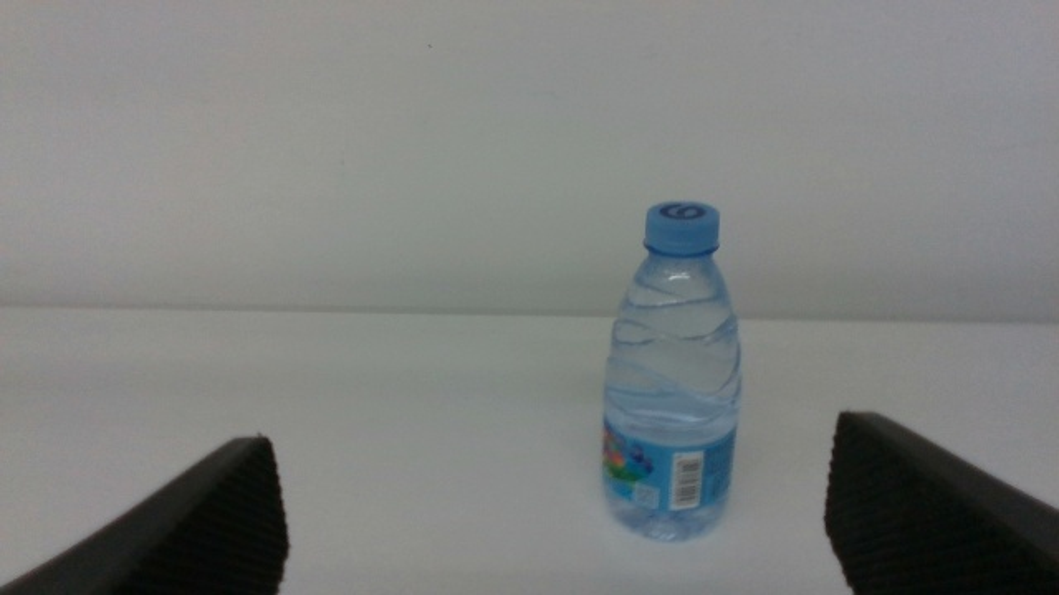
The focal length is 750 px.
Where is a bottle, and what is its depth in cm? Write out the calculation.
Pixel: (670, 390)
Endpoints: (606, 369), (740, 373)
Size in pixels = √((740 − 606)² + (373 − 369)²) = 134 px
True size ≈ 6.2 cm
Depth = focal length × true size / size in pixels = 750 × 6.2 / 134 = 34.7 cm
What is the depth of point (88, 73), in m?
0.613
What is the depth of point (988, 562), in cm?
8.1
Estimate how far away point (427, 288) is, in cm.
68.0
